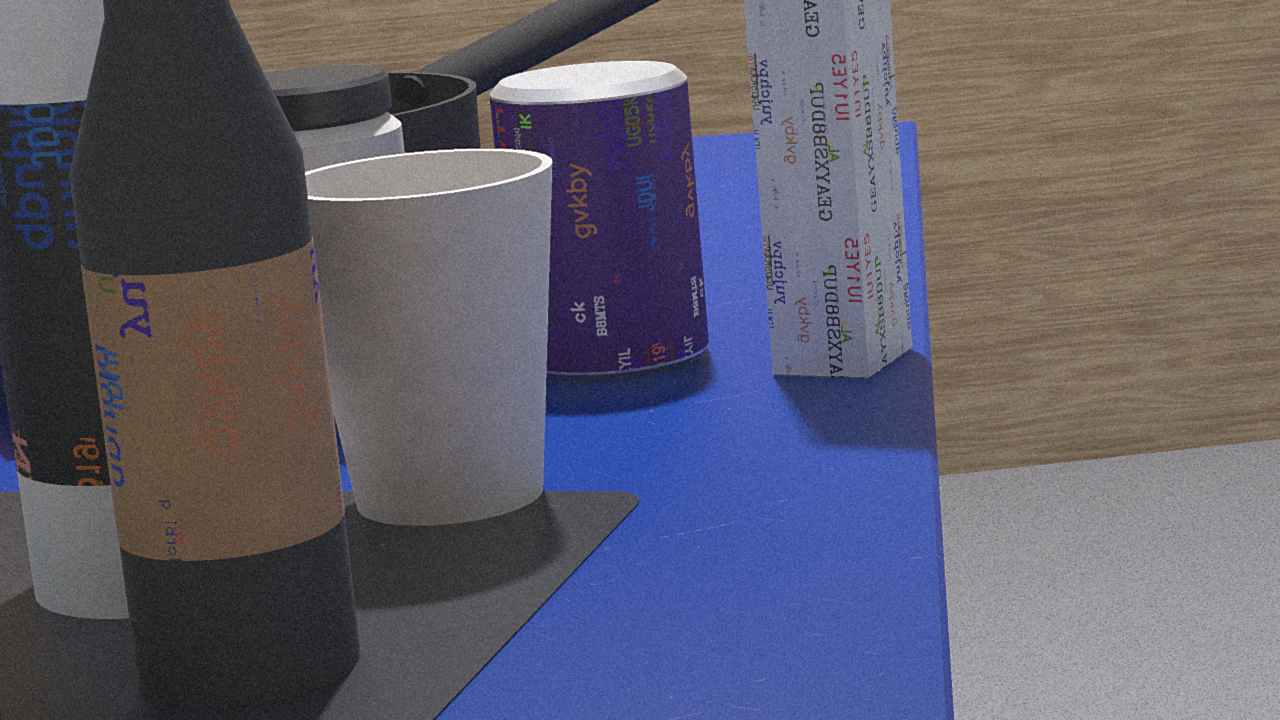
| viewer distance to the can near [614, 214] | 39.8 in |
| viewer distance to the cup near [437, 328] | 33.2 in |
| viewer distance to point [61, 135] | 30.2 in |
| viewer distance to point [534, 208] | 33.6 in |
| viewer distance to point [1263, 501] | 134.4 in |
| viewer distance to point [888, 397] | 38.3 in |
